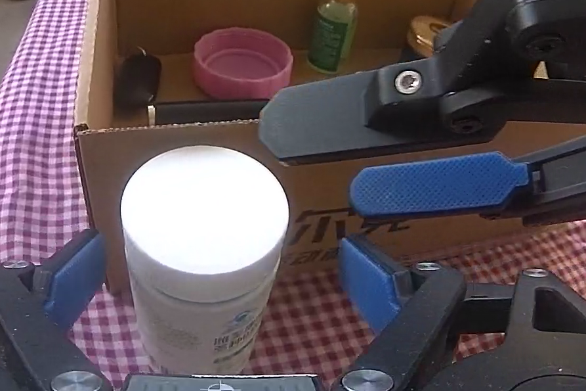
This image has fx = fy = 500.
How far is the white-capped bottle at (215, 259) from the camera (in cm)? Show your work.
Actual size: about 4.5 cm
Edges: (125, 259), (280, 259)
Size in pixels = 280 - 125 = 155 px
Depth = focal length * actual size / size in pixels = 500 * 4.5 / 155 = 14.5 cm
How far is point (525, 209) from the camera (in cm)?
12.0
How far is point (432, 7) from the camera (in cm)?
37.7
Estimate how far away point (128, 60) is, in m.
0.34
